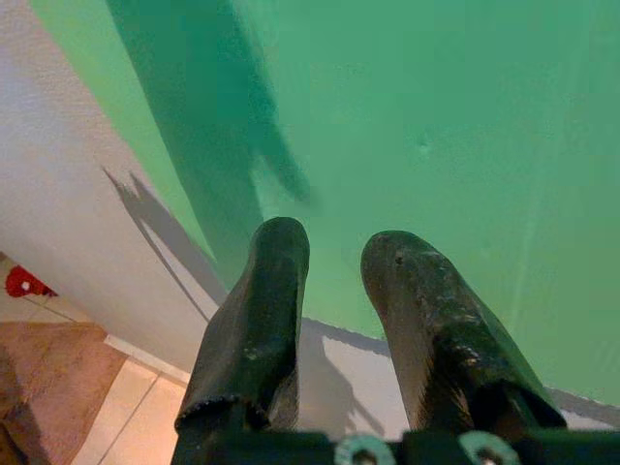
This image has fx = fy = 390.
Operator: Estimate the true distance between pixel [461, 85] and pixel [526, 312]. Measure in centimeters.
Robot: 10 cm
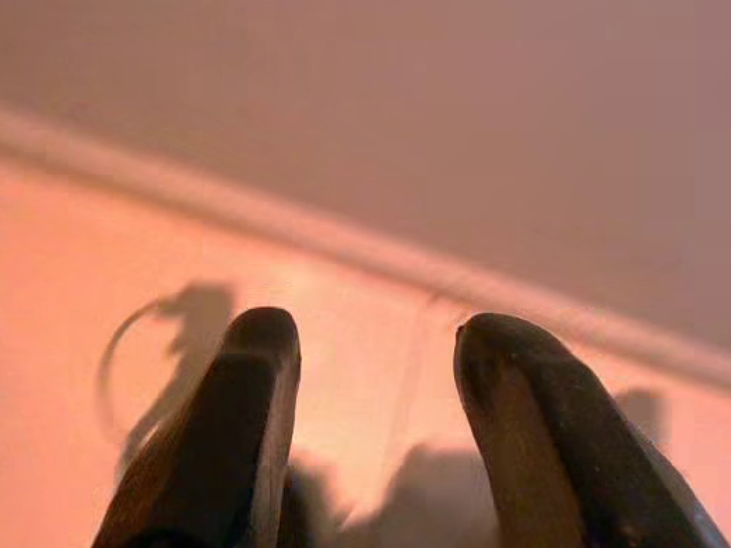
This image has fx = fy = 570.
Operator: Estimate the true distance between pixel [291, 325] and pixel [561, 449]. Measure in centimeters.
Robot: 6 cm
